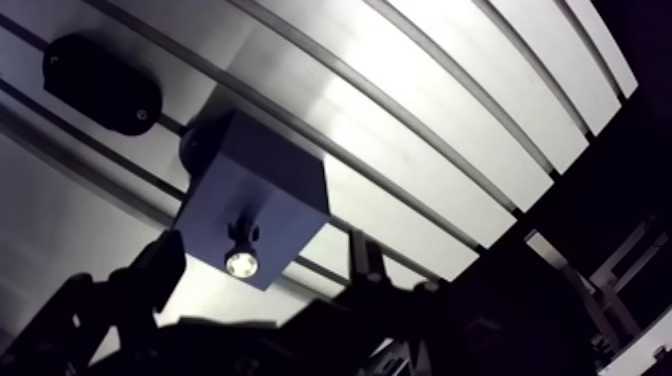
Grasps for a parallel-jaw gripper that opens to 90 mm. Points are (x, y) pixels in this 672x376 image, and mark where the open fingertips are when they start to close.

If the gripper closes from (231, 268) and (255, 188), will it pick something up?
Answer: Yes

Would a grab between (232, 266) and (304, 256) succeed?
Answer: No

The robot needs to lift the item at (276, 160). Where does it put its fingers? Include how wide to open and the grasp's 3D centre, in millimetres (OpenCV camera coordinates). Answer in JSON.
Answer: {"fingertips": [[177, 194], [299, 271]], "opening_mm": 89, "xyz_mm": [-53, 22, 218]}

